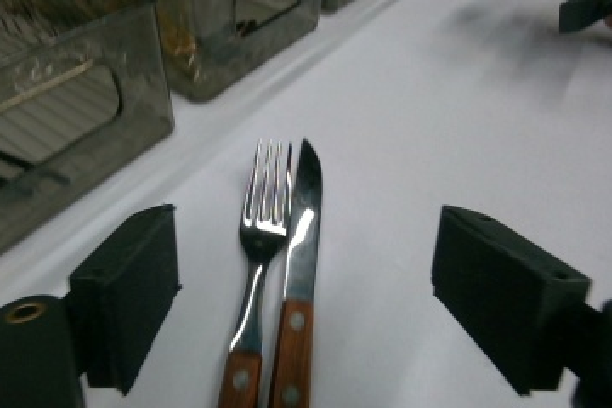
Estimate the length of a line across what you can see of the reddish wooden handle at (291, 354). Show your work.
Real size ≈ 1.3 cm
Edge pixels: (277, 353), (310, 356)
Size in pixels = √((310 - 277)² + (356 - 353)²) = 33 px
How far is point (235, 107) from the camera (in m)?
0.24
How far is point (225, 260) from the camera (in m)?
0.17
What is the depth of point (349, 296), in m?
0.16
